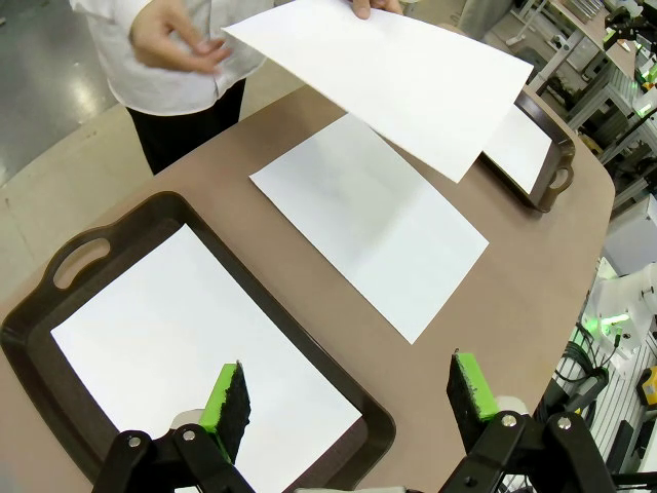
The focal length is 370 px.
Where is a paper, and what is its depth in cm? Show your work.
Position in the image: (375, 218)
Edges: (301, 144), (451, 294)
Span in pixels = √((451 - 301)² + (294 - 144)²) = 212 px
Physical span ≈ 29.4 cm
Distance = focal length × physical span / span in pixels = 370 × 29.4 / 212 = 51.3 cm
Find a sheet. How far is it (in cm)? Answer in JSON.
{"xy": [518, 146], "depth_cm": 63.6}
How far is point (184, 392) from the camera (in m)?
0.349
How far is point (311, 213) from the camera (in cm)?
47.3
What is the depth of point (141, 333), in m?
0.361
